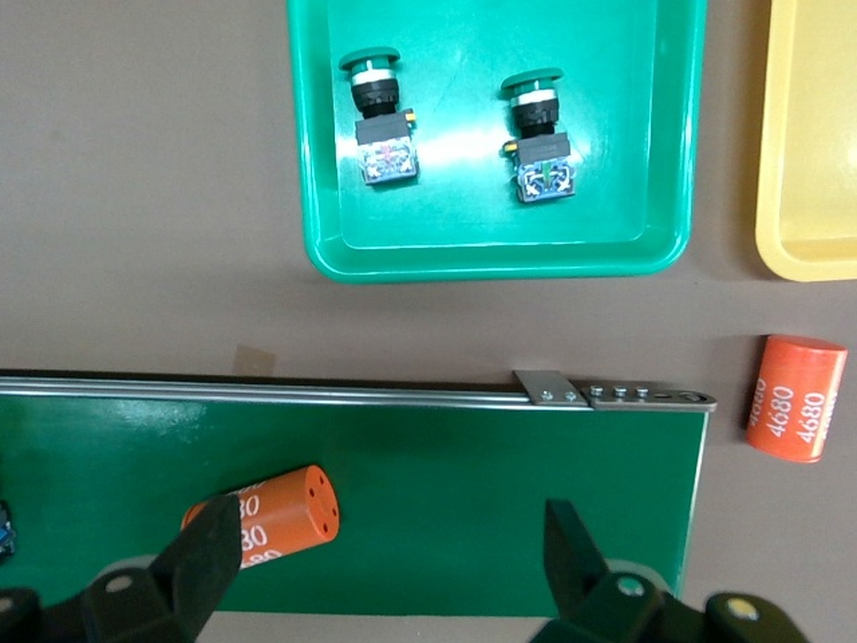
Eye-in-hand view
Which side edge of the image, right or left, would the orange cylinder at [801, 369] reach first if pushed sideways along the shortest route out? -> right
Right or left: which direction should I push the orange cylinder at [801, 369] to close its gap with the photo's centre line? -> left
